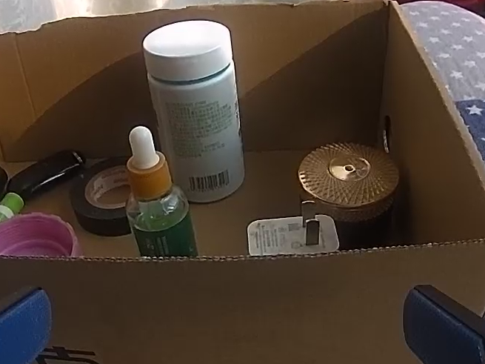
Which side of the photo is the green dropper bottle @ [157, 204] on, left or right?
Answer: left
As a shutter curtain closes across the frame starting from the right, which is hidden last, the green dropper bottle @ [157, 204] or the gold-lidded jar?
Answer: the green dropper bottle
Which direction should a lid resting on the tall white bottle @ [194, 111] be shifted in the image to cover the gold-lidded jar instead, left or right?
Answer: right
